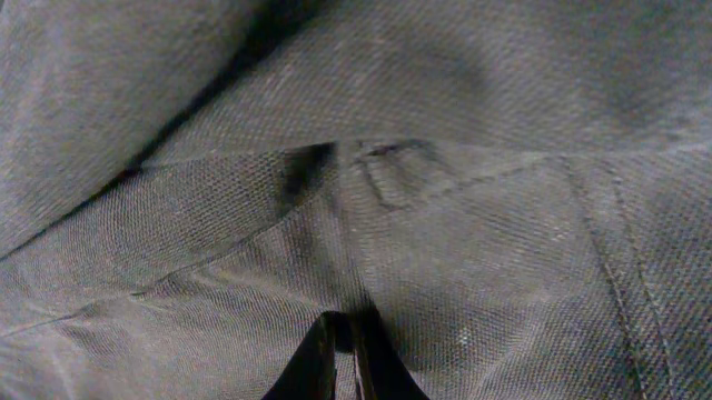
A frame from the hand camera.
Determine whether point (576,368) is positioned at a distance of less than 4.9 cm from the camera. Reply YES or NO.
NO
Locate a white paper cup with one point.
not in view
